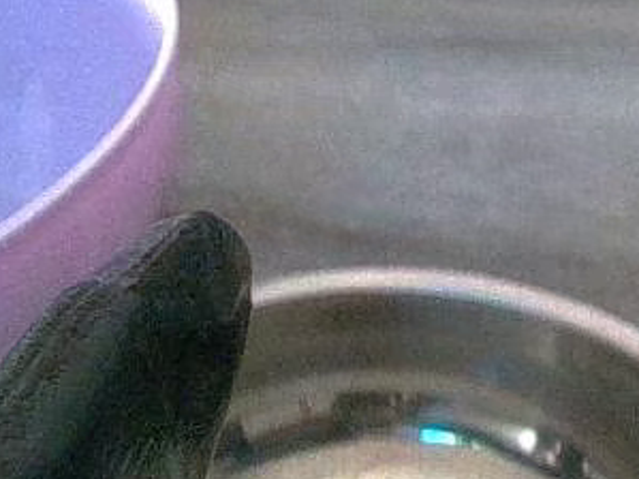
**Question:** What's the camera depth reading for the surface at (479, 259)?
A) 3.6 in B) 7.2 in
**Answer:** B

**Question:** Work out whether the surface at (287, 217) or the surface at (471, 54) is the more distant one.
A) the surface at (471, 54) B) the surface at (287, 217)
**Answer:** A

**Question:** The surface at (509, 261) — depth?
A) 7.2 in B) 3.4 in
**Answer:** A

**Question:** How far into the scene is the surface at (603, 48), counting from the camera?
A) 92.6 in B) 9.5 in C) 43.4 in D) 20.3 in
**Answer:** B

